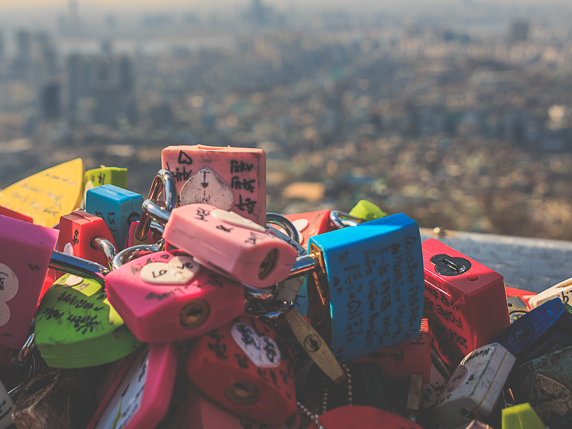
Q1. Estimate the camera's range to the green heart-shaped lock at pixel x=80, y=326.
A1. 22.0 cm

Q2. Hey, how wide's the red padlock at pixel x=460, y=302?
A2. 4.5 cm

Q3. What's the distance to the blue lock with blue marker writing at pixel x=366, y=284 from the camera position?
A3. 23.5 cm

